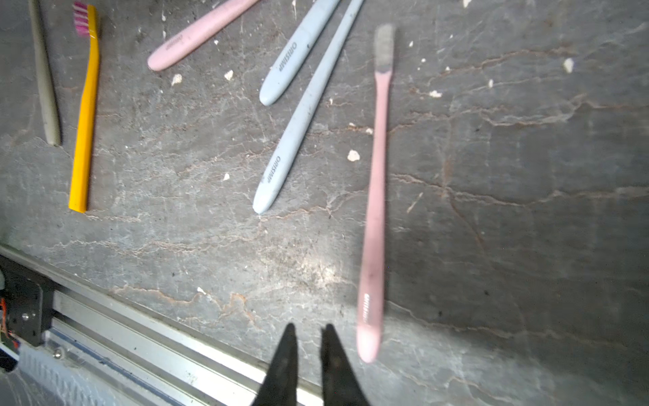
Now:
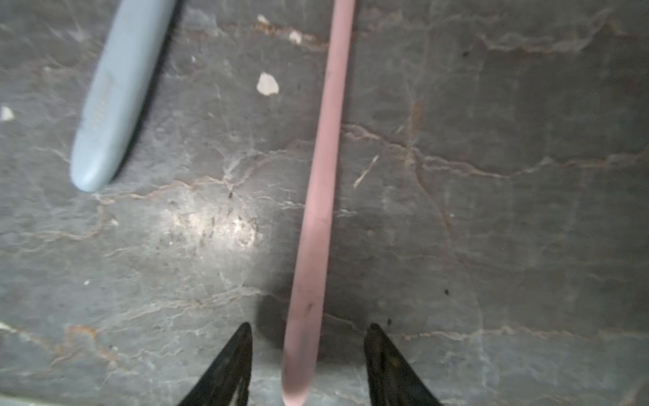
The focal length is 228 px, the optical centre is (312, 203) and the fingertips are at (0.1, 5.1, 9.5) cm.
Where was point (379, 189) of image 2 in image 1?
[424, 214]
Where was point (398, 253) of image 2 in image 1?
[443, 259]
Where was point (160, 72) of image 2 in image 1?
[298, 153]
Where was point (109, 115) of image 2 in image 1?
[275, 175]
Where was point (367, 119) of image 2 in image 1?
[414, 171]
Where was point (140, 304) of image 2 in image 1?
[272, 283]
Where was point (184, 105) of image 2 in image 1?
[308, 168]
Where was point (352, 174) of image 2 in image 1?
[405, 204]
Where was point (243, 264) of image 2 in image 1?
[334, 260]
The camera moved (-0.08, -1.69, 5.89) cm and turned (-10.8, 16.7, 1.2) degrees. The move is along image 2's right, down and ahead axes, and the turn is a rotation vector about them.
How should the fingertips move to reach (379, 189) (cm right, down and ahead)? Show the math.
Same point in image 1: (424, 214)
Lens distortion: small
Without the rotation = (424, 214) rotated by (10.8, -16.7, -1.2) degrees = (350, 170)
Disparity in x = 350 - 379 = -29 px
Pixels from centre = 350 - 312 = 38 px
Depth = (focal length × move right - pixels from centre × move ahead) / disparity = (228 × (-0.08) - 38 × 5.89) / (-29) = (-18.24 - 223.82) / (-29) = -242.06 / (-29) = 8.3 cm
Right of the camera = (x - centre x) × depth / focal length = (379 - 312) × 8.3 / 228 = 2.4 cm
Down from the camera = (y - centre y) × depth / focal length = (189 - 203) × 8.3 / 228 = -0.5 cm
Offset = (right, down, depth) - fingertips = (2.4, -0.5, 8.3) - (0.1, 5.1, 9.5) = (2.3, -5.6, -1.2) cm
If I closed now, would that point be between the fingertips? no
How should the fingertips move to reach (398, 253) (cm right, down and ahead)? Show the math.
Same point in image 1: (443, 259)
Lens distortion: small
Without the rotation = (443, 259) rotated by (10.8, -16.7, -1.2) degrees = (364, 209)
Disparity in y = 209 - 253 = -44 px
Pixels from centre = 209 - 203 = 6 px
Depth = (focal length × move down - pixels from centre × move ahead) / disparity = (228 × (-1.69) - 6 × 5.89) / (-44) = (-385.32 - 35.34) / (-44) = -420.66 / (-44) = 9.6 cm
Right of the camera = (x - centre x) × depth / focal length = (398 - 312) × 9.6 / 228 = 3.6 cm
Down from the camera = (y - centre y) × depth / focal length = (253 - 203) × 9.6 / 228 = 2.1 cm
Offset = (right, down, depth) - fingertips = (3.6, 2.1, 9.6) - (0.1, 5.1, 9.5) = (3.5, -3.0, 0.1) cm
If I closed now, would that point be between the fingertips? no
